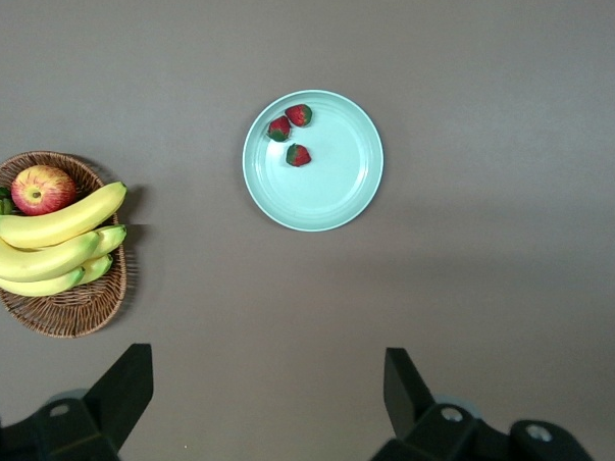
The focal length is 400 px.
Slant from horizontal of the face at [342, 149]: 3°
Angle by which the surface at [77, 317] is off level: 35°
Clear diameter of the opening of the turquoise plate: 7 in
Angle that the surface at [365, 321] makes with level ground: 0°
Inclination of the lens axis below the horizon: 80°
